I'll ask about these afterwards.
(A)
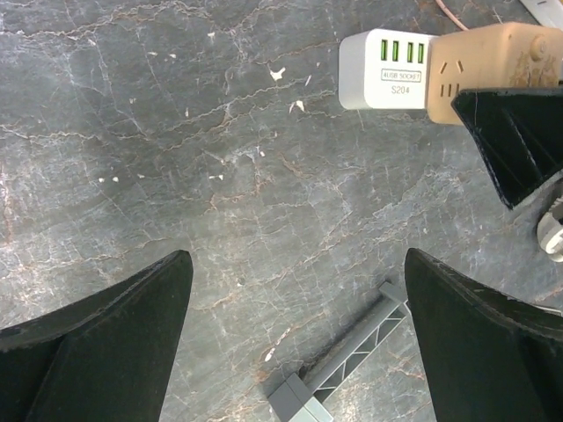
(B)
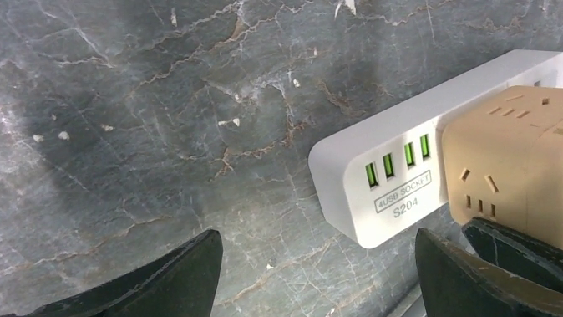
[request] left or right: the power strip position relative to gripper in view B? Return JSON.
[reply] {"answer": "right"}
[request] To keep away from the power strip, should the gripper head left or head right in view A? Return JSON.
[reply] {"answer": "left"}
